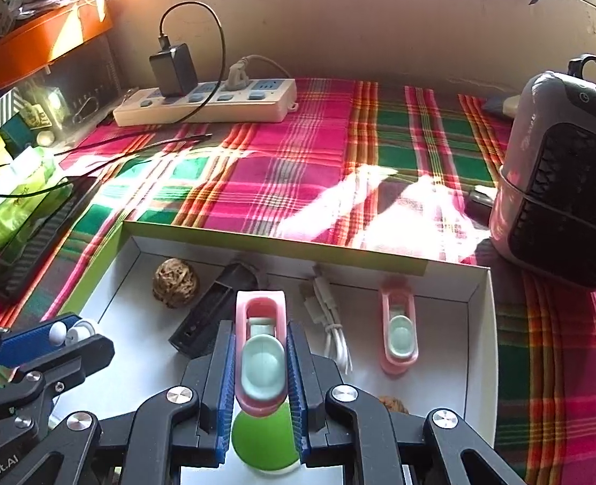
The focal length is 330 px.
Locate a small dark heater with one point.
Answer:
[581, 188]

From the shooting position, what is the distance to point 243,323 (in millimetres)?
116

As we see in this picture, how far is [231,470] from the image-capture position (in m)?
0.13

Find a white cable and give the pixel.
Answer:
(326,318)

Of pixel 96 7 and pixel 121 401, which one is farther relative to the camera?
pixel 96 7

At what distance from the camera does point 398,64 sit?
1.341ft

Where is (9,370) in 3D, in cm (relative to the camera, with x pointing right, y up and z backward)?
(-22.1, -10.1, -16.7)

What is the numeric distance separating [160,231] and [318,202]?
0.12m

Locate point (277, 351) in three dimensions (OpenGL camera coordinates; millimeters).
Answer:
(-7, -37, -108)

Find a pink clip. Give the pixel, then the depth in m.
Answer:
(262,355), 0.107 m

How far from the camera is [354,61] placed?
1.388 feet

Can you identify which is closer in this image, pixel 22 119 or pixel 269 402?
pixel 269 402

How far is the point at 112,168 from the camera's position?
326 mm

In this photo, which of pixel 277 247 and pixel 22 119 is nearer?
pixel 277 247

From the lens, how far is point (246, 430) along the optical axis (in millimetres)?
121

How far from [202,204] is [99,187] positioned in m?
0.13

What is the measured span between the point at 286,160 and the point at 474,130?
0.22 m

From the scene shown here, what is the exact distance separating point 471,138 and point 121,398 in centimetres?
38.9

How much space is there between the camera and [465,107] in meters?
0.36

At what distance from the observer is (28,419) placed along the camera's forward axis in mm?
73
